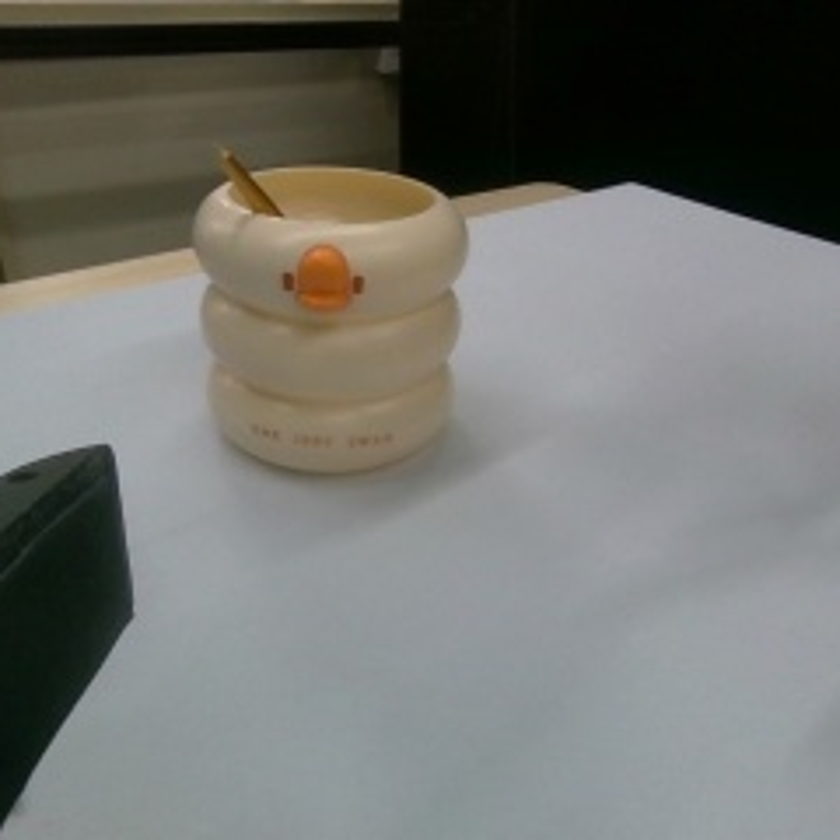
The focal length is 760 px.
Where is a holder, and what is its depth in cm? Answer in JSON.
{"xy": [327, 320], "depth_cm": 25.8}
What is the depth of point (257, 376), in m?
0.275
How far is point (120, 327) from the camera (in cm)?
40.0
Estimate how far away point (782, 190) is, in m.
1.124
